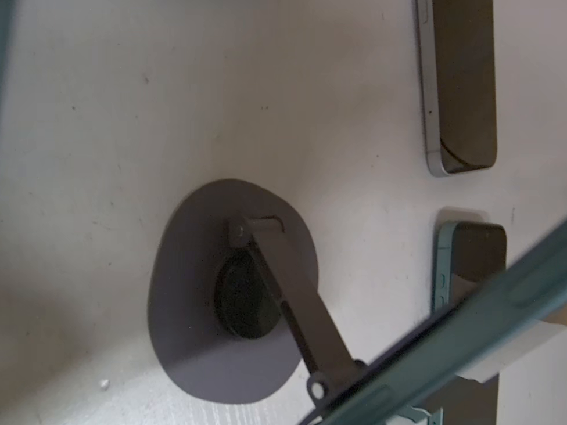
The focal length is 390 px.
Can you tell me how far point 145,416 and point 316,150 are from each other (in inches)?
5.09

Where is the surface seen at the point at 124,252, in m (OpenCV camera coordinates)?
(-0.053, 0.013, 0.122)

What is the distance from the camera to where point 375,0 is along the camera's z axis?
0.743ft

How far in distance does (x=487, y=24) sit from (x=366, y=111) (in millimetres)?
124

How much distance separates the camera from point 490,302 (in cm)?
7.6

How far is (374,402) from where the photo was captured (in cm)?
8.5

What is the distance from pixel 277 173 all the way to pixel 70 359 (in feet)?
0.350

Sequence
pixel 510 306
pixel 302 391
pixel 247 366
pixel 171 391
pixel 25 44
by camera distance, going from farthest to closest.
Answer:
pixel 302 391 → pixel 247 366 → pixel 171 391 → pixel 25 44 → pixel 510 306

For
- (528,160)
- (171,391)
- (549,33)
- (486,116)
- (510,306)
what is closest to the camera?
(510,306)

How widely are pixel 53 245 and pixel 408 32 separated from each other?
0.709ft

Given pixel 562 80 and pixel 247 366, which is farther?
pixel 562 80

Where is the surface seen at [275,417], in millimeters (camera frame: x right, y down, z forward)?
(-4, 83, 162)

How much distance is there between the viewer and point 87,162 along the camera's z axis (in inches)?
4.58

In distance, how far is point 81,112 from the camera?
116 millimetres

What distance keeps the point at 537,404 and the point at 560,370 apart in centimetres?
5.3

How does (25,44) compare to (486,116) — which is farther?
(486,116)

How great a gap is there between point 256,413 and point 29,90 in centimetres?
13.8

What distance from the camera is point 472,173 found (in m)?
0.290

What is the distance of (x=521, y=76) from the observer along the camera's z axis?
34.7 centimetres

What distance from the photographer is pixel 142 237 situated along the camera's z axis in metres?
0.127

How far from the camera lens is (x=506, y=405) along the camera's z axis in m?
0.315

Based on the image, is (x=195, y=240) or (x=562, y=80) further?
(x=562, y=80)

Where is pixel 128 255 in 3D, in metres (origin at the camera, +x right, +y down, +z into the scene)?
(-0.052, 0.014, 0.123)
